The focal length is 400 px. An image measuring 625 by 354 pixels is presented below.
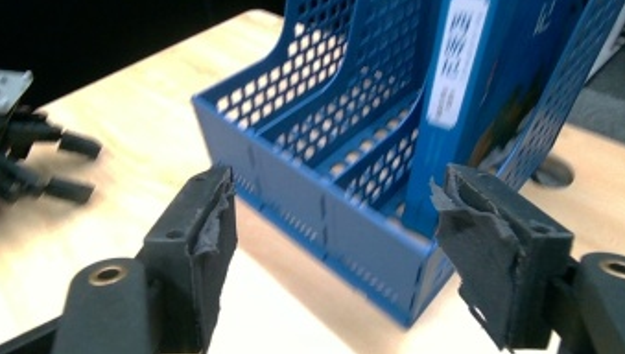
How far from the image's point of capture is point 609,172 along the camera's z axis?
39.3 cm

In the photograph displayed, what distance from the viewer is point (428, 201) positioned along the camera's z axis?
1.040 feet

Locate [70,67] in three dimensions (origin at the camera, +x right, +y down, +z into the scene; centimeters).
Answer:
(-76.1, -34.6, 123.2)

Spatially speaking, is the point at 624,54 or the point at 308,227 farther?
the point at 624,54

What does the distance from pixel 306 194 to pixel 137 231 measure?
0.591 ft

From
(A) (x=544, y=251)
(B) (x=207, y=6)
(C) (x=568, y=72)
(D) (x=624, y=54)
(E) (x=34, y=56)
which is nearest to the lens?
(A) (x=544, y=251)

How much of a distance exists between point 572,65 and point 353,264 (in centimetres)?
21.0

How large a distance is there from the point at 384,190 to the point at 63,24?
1224 millimetres

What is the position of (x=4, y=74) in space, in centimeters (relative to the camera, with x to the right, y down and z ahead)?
(-27.8, -9.3, 35.2)

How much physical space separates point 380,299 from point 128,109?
397 millimetres

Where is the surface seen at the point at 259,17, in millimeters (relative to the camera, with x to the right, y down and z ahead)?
(-92, -274, 678)

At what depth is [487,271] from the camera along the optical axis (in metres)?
0.082

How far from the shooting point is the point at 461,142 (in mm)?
273

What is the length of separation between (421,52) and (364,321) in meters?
0.301

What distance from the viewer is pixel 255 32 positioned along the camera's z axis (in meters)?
0.642

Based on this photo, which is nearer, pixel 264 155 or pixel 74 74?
pixel 264 155

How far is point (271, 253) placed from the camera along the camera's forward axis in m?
0.347

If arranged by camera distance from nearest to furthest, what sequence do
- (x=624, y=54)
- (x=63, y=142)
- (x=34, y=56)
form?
(x=63, y=142)
(x=34, y=56)
(x=624, y=54)

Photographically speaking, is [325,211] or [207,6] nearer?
[325,211]

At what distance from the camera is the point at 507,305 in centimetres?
7.5

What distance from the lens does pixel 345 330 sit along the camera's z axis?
29.9 centimetres

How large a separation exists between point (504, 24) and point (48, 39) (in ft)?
4.326

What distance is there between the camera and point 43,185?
36.7 centimetres
